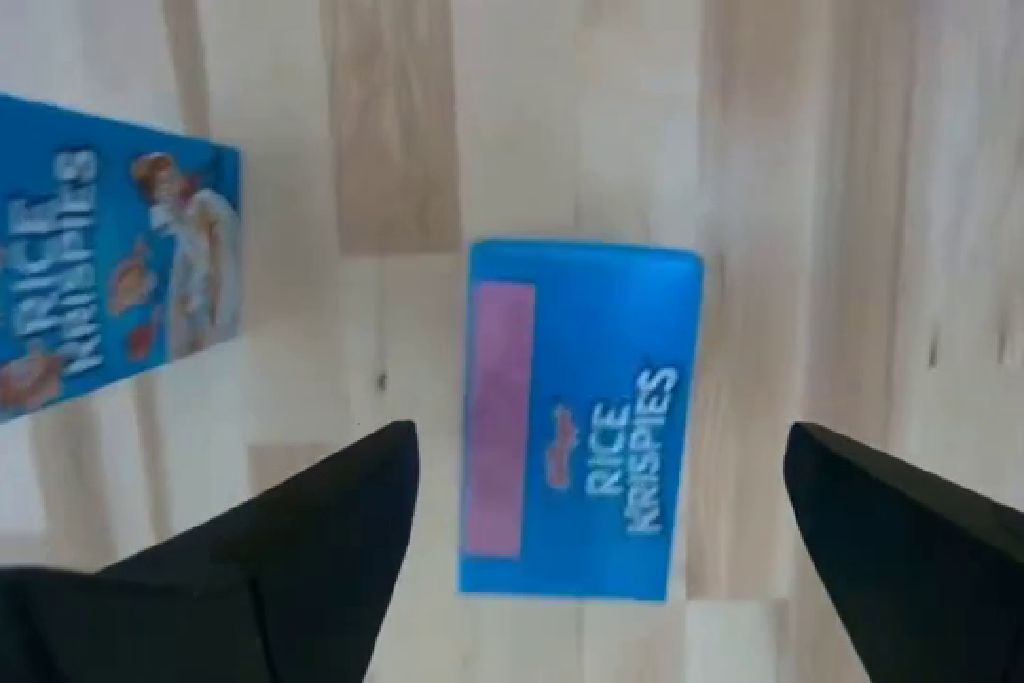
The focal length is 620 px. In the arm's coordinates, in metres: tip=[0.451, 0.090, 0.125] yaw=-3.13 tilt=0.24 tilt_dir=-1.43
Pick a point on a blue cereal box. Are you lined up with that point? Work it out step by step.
Blue cereal box: at (90, 202)
Where the gripper would land: (606, 438)
Gap right in the picture ≈ -0.127 m
Gap up in the picture ≈ 0.048 m
Picture right, in the arm's axes = (cos(yaw), sin(yaw)) = (cos(-3.13), sin(-3.13)) = (-1.000, -0.012)
Picture up, in the arm's axes = (-sin(yaw), cos(yaw)) = (0.012, -1.000)
Move = gap right * picture right + gap up * picture up = -0.127 * (-1.000, -0.012) + 0.048 * (0.012, -1.000) = (0.128, -0.046) m
New position = tip + move = (0.451, 0.090) + (0.128, -0.046) = (0.579, 0.044) m
Length of the move = sqrt(0.128^2 + (-0.046)^2) = 0.136 m
Lined up (within 0.02 m)? 0.136 >= 0.02, so no
